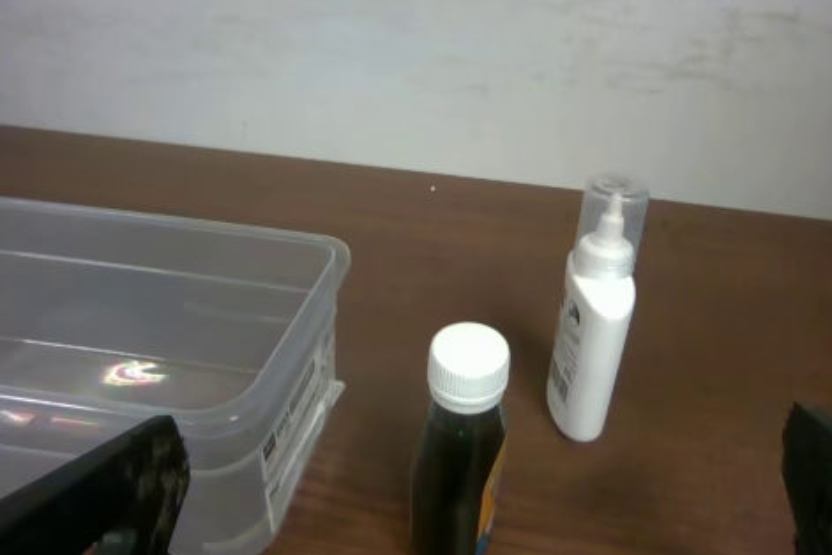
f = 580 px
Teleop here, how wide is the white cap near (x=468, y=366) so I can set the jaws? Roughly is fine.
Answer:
3 cm
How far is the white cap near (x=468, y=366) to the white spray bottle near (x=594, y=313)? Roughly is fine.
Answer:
10 cm
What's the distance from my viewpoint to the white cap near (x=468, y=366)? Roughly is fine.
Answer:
21 cm
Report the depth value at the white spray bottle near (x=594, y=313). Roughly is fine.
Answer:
28 cm
